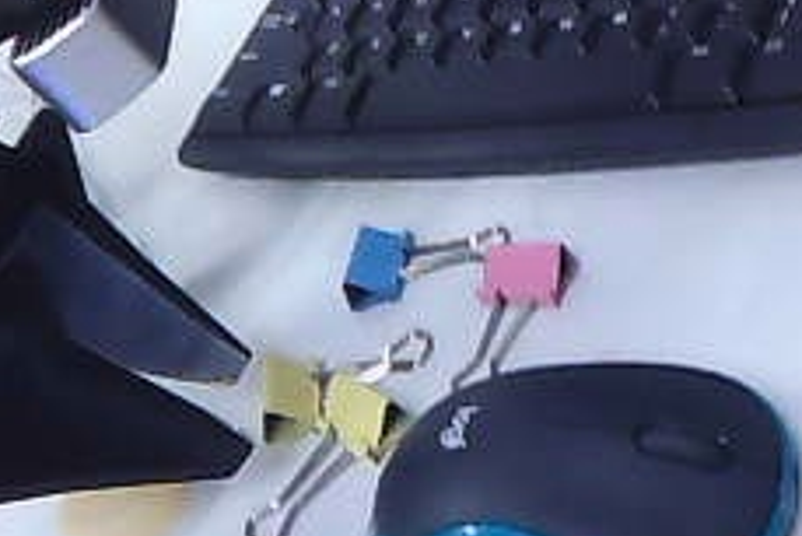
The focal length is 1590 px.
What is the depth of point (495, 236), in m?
0.462
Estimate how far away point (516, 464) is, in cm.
33.6
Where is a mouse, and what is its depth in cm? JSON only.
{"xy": [583, 492], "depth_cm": 32.8}
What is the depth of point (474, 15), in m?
0.521
